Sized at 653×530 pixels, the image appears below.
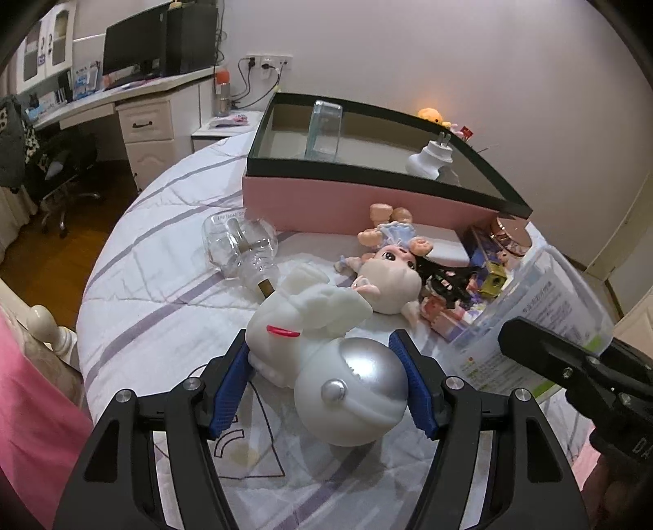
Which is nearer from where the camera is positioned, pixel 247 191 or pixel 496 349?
pixel 496 349

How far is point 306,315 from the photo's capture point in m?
0.085

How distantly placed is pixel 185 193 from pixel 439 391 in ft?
0.772

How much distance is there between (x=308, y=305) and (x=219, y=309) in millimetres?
74

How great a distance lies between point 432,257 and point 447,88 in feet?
4.519

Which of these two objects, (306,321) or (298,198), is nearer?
(306,321)

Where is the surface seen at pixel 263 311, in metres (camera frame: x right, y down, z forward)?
(-0.021, 0.016, 0.090)

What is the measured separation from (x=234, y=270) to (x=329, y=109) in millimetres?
187

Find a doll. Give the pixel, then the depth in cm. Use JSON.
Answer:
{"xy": [392, 265], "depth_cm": 14.1}

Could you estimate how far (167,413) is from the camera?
0.185ft

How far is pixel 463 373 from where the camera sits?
0.107m

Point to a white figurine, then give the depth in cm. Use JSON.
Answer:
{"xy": [323, 326], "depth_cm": 9.0}

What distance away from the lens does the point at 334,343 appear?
0.084m

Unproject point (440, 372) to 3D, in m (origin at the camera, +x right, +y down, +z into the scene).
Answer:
(0.044, 0.038, 0.079)

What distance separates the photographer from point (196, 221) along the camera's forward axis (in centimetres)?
17.8

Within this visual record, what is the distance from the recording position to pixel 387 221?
0.167 meters

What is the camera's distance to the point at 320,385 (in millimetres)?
72

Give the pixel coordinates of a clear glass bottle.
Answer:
(241, 248)

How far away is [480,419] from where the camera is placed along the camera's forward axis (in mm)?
54

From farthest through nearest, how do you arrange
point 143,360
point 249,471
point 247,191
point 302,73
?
1. point 302,73
2. point 247,191
3. point 143,360
4. point 249,471
